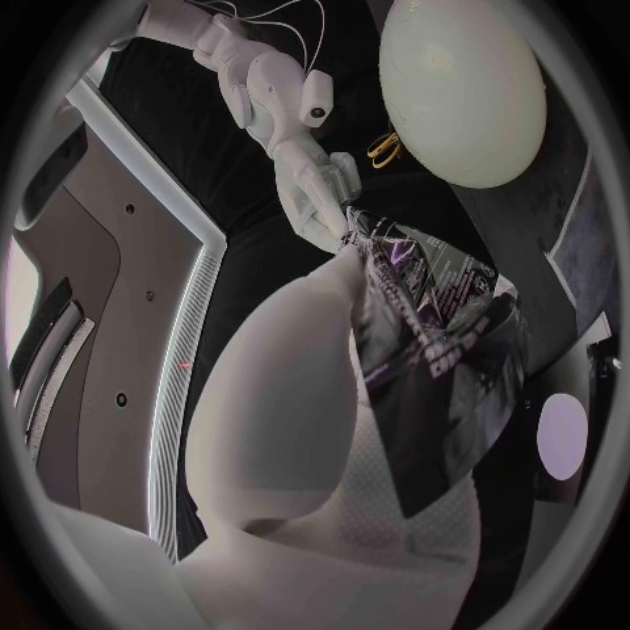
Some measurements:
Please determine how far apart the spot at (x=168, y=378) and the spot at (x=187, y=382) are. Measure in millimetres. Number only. 147
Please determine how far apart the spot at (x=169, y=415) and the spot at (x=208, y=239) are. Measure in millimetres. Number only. 1207
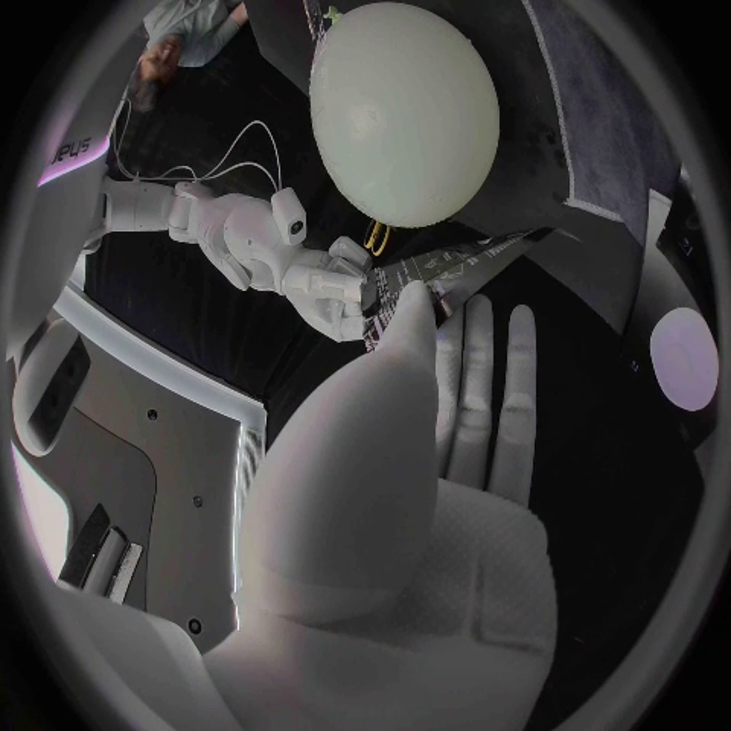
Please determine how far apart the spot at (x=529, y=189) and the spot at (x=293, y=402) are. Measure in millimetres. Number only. 1400
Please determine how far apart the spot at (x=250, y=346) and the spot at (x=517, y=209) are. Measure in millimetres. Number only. 1575
